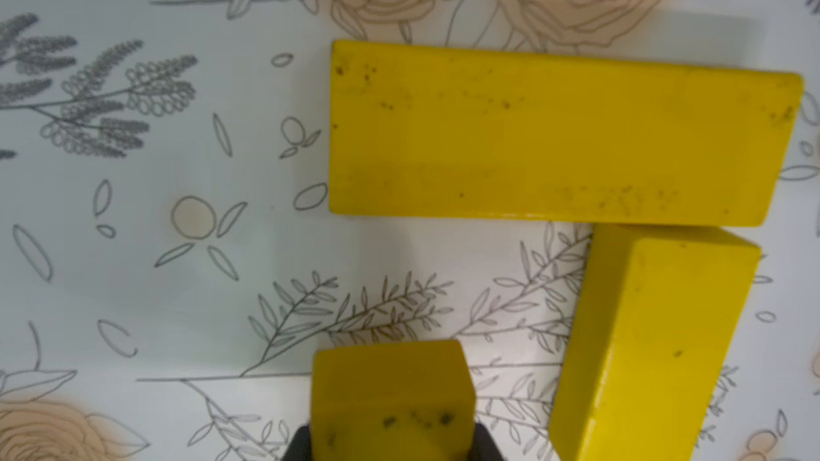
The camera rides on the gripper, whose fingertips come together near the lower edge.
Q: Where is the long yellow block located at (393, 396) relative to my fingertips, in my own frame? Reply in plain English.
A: For the jaws to reach the long yellow block located at (393, 396), they need to travel 2 mm right, 21 mm up and 5 mm back.
